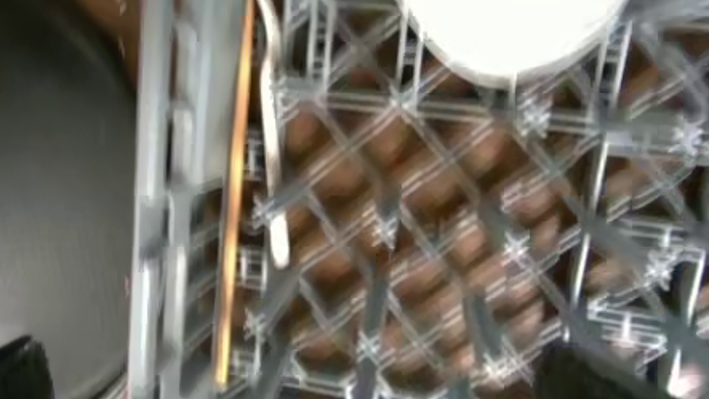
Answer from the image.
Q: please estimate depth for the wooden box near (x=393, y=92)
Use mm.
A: wooden box not visible
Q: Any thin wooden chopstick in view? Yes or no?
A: yes
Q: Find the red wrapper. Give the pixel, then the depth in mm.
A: not visible
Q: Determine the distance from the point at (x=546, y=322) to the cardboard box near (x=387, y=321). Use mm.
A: can't see any cardboard box
